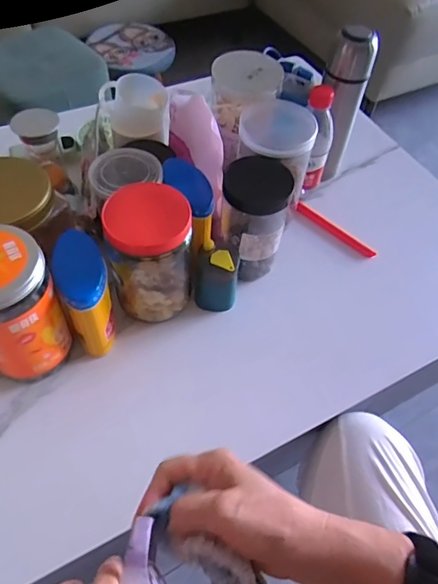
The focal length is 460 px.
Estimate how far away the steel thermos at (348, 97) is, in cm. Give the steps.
Edges: (373, 29), (322, 180)
True span parallel to the image plane ≈ 24.2 cm
Span in the image = √((373 - 322)² + (180 - 29)²) = 159 px
Depth = focal length · true span / span in the image = 460 · 24.2 / 159 = 70.0 cm
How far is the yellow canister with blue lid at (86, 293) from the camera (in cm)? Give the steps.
Edges: (68, 230), (103, 355)
True span parallel to the image plane ≈ 15.1 cm
Span in the image = √((103 - 68)² + (355 - 230)²) = 130 px
Depth = focal length · true span / span in the image = 460 · 15.1 / 130 = 53.4 cm
